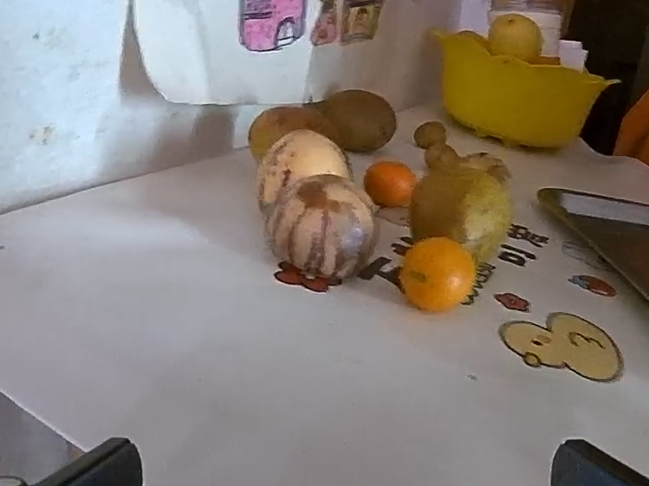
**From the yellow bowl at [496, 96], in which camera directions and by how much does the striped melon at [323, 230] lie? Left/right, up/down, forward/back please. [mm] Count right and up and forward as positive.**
-167, -174, -352

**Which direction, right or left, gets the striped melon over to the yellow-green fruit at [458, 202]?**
right

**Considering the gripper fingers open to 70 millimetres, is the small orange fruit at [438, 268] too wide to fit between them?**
nope

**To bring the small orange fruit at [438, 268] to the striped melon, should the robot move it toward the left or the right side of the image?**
left

